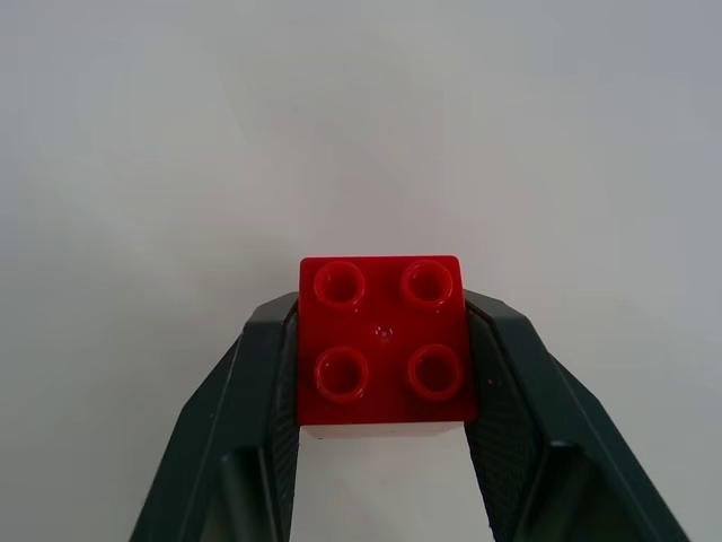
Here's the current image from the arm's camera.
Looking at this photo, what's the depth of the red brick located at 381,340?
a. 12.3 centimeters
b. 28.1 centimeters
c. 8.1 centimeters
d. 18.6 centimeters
c

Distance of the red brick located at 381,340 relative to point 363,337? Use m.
0.003 meters

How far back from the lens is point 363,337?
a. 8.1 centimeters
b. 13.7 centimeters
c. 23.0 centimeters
a

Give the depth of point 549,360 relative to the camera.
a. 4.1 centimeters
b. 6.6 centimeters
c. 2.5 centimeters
b

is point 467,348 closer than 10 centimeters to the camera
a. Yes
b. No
a

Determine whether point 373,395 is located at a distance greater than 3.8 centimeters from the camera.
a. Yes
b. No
a

